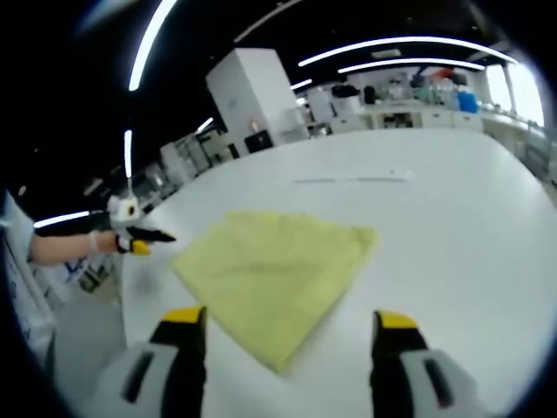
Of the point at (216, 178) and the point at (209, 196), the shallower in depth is the point at (209, 196).
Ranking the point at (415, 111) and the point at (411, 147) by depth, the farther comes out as the point at (415, 111).
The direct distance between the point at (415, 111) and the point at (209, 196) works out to 224.5 cm.
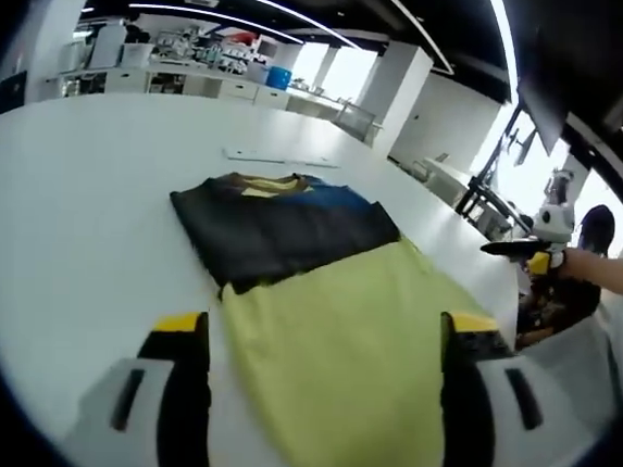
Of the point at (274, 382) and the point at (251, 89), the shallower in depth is the point at (274, 382).
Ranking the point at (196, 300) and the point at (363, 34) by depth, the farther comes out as the point at (363, 34).
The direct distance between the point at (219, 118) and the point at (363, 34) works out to 539.7 cm.
